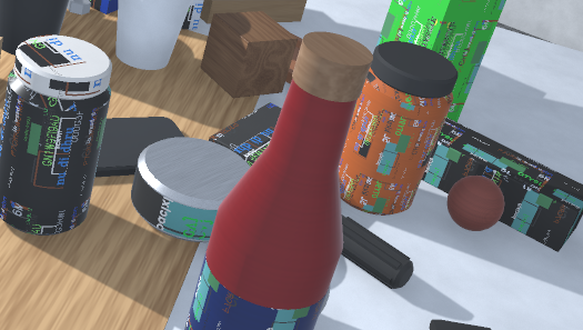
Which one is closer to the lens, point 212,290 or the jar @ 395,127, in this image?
Pretty sure it's point 212,290.

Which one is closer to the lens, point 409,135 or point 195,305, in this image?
Pretty sure it's point 195,305.

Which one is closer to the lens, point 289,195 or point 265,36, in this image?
Pretty sure it's point 289,195.

